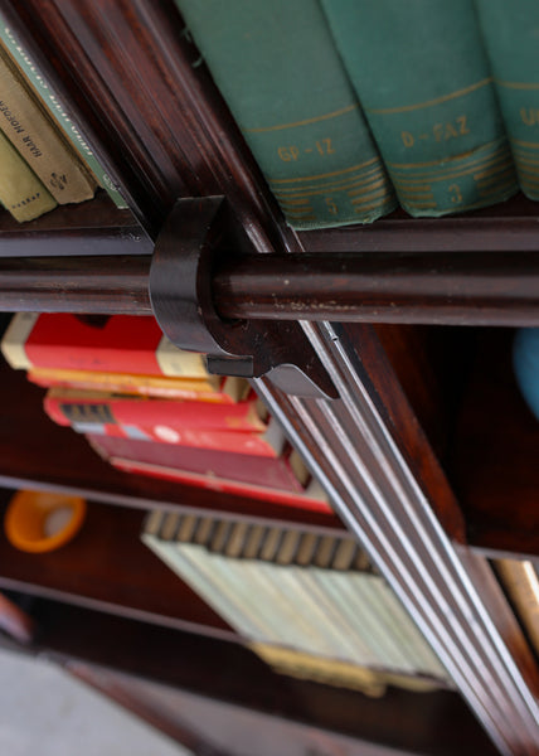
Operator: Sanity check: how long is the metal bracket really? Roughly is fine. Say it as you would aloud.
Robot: four inches
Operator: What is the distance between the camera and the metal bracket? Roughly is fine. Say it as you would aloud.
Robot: twenty inches
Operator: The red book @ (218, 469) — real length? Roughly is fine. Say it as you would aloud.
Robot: seven inches
